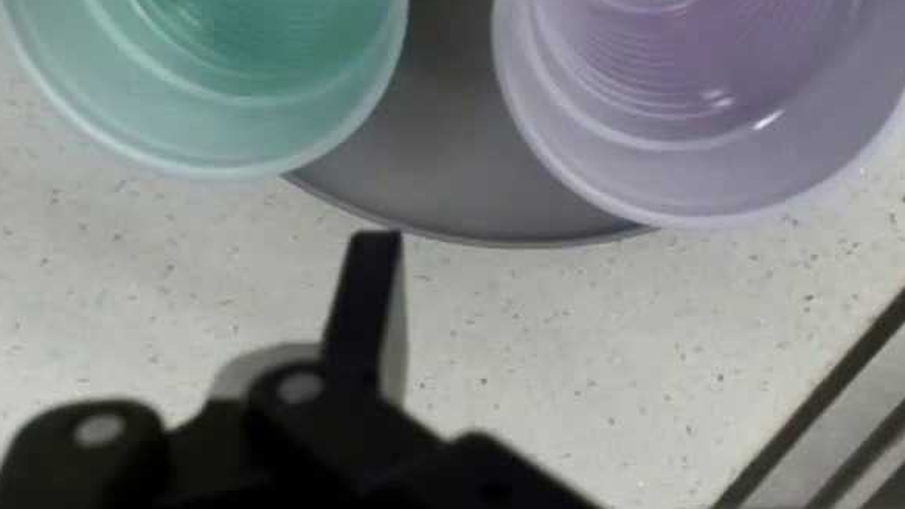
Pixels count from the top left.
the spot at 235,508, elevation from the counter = 27 cm
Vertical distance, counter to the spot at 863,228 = 0 cm
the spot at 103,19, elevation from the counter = 9 cm
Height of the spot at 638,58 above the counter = 2 cm
